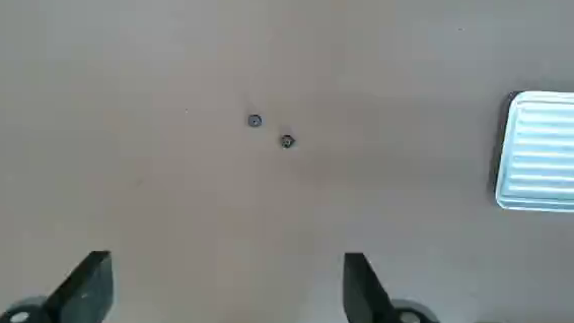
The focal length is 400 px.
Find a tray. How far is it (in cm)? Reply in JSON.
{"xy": [539, 150], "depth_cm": 63.9}
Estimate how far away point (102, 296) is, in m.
0.13
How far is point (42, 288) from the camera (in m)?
0.71
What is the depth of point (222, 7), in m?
0.61
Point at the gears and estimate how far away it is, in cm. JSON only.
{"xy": [255, 121], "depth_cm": 64.6}
